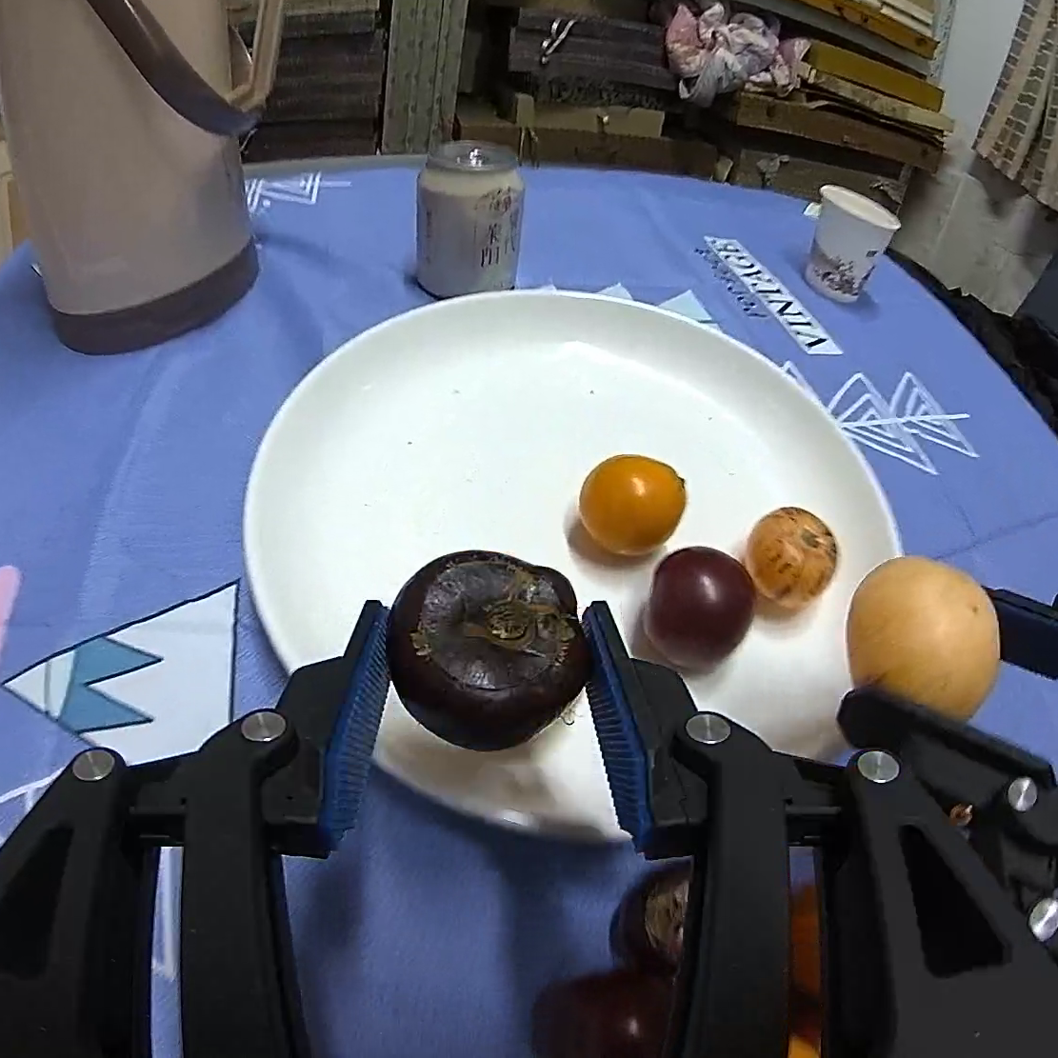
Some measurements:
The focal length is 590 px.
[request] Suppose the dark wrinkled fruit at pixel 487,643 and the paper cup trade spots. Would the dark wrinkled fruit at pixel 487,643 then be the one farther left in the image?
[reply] no
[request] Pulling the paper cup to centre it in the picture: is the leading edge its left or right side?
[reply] left
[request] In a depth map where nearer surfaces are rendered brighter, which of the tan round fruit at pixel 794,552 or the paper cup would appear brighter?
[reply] the tan round fruit
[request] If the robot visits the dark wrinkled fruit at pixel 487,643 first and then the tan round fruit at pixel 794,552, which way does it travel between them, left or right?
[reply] right
